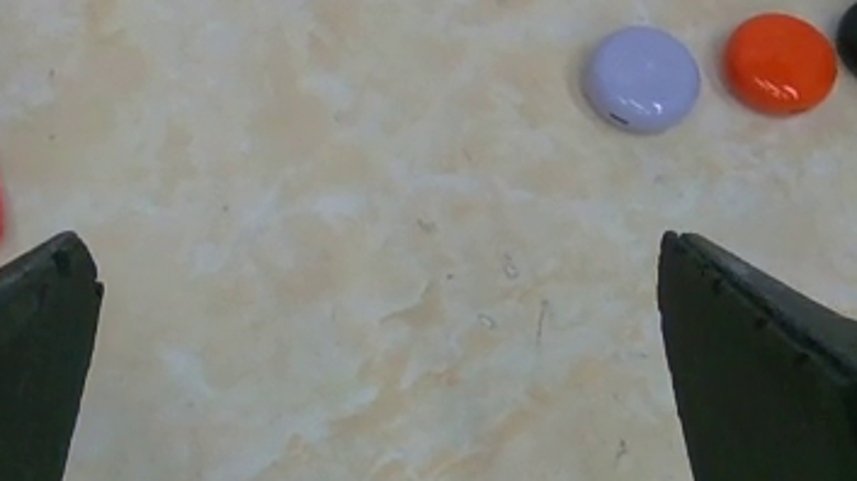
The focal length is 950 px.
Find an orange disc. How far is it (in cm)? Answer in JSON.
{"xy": [780, 61], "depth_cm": 41.5}
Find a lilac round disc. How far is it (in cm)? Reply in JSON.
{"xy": [639, 76], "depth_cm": 40.8}
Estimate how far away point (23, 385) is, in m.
0.118
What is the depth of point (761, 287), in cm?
12.4
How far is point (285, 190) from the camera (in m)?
0.397
